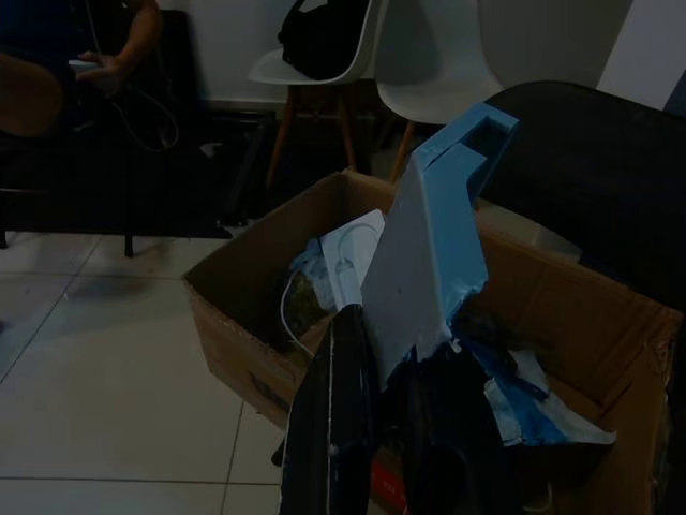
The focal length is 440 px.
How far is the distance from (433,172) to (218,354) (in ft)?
1.552

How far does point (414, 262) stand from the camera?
7.4 cm

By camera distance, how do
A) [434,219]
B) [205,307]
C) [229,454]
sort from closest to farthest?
[434,219]
[205,307]
[229,454]

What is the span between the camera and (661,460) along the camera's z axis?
0.356m

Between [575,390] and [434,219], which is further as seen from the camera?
[575,390]

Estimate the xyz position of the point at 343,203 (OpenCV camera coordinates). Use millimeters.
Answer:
(2, -71, 669)

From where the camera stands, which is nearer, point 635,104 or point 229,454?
point 635,104

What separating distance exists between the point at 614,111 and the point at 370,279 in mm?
577

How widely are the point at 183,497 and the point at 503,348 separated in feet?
2.177

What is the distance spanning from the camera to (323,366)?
0.078 metres

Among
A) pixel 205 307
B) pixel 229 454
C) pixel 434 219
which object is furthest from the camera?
pixel 229 454

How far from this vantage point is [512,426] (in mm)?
426

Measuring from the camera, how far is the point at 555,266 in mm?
518

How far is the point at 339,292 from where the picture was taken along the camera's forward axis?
597 mm

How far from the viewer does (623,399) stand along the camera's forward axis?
1.577 ft

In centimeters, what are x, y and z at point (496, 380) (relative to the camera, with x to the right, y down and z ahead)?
(17.0, 14.3, 47.8)

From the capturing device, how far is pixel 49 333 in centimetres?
107.7

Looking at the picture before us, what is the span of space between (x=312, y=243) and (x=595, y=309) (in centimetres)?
37.6

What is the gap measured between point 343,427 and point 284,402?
1.359 feet

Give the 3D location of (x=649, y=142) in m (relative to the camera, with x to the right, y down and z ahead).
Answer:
(0.361, -0.126, 0.512)

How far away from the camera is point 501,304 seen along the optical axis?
23.07 inches

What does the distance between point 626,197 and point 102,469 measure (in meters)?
0.995
